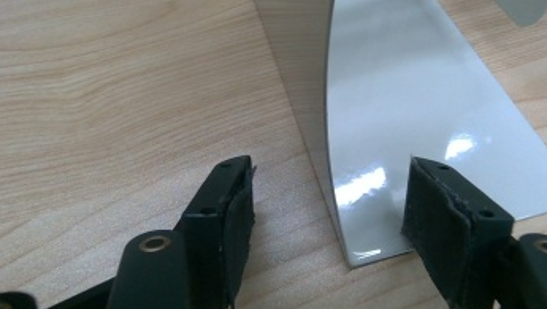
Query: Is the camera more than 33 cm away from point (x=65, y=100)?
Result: nope
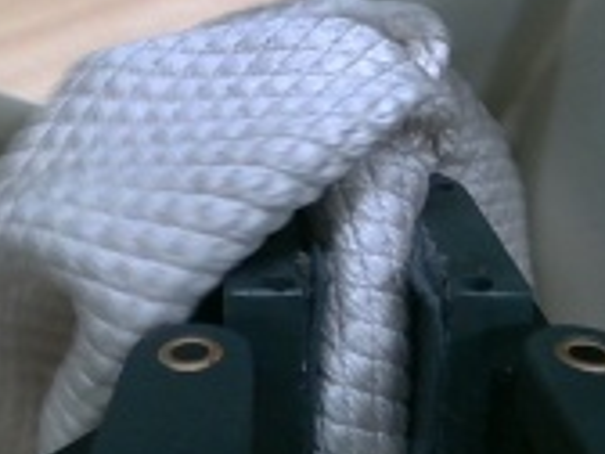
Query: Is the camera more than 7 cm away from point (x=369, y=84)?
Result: yep
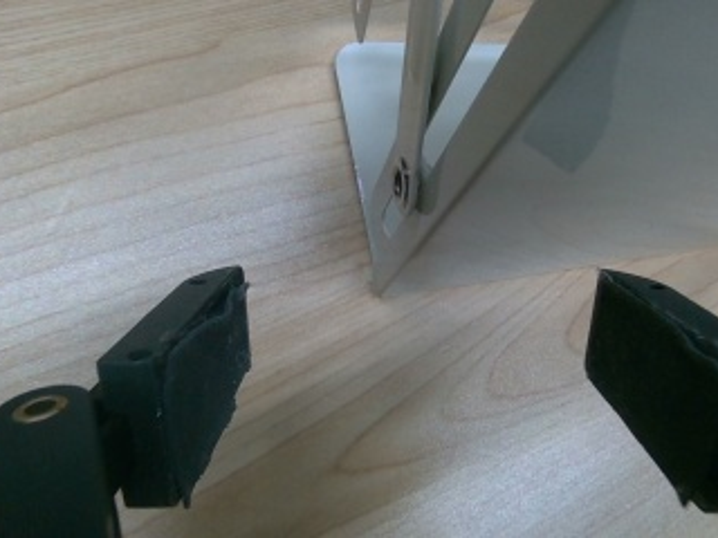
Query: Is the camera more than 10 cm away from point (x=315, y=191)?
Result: yep
